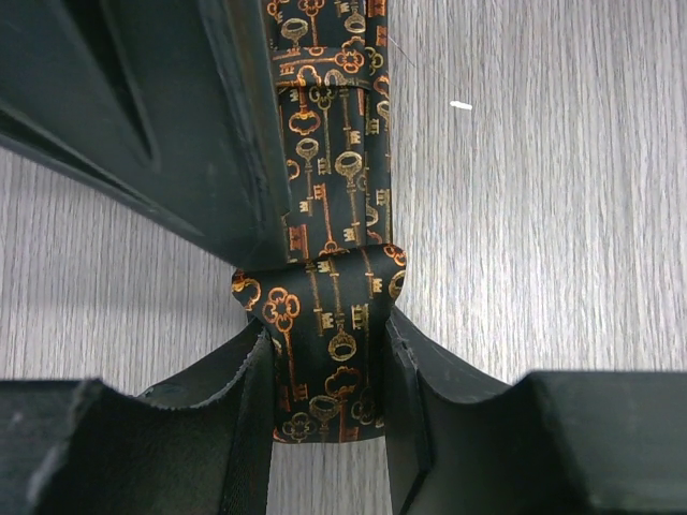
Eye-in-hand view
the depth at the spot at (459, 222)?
Roughly 16.3 centimeters.
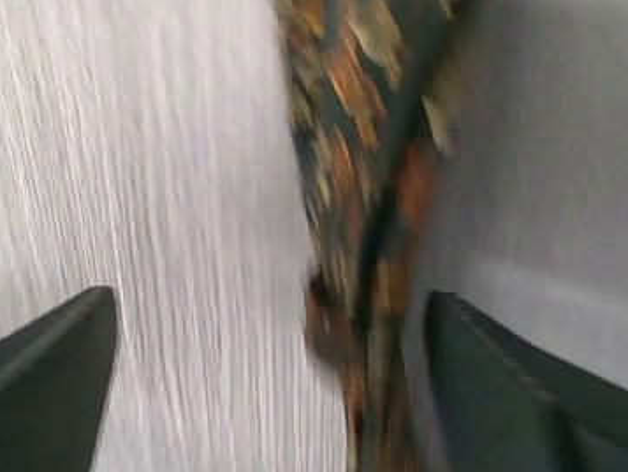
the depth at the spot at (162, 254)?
Roughly 20.8 centimeters.
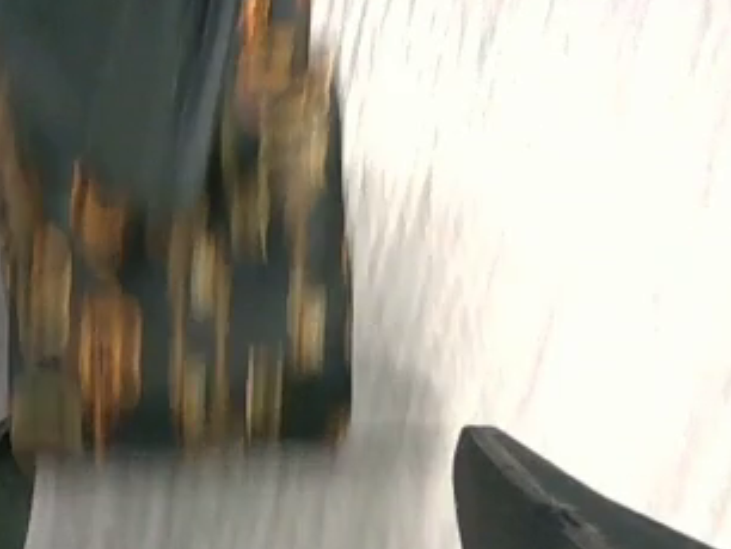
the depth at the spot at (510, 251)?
Roughly 16.1 centimeters.
